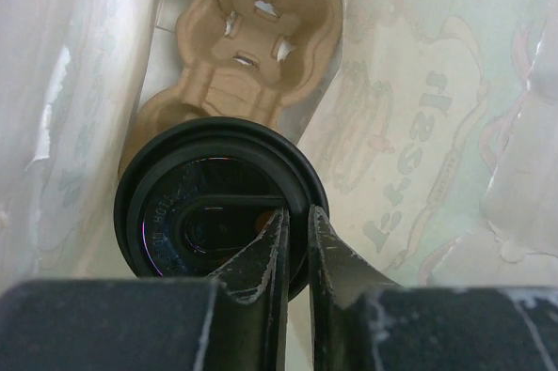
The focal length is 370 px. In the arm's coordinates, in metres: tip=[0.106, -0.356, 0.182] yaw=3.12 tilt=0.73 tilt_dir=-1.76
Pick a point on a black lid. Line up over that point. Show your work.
Black lid: at (200, 189)
Spot straight below the gripper: (299, 215)
Error right in the picture: about -0.039 m
Error up in the picture: about 0.011 m
Picture right, in the arm's axes = (cos(yaw), sin(yaw)) = (cos(3.12), sin(3.12)) = (-1.000, 0.022)
Picture up, in the arm's axes = (-sin(yaw), cos(yaw)) = (-0.022, -1.000)
Move = error right * picture right + error up * picture up = -0.039 * (-1.000, 0.022) + 0.011 * (-0.022, -1.000) = (0.039, -0.012) m
New position = tip + move = (0.106, -0.356) + (0.039, -0.012) = (0.145, -0.368) m
Distance to move = sqrt(0.039^2 + (-0.012)^2) = 0.041 m
Lined up to begin with (within 0.02 m)? 0.041 >= 0.02, so no
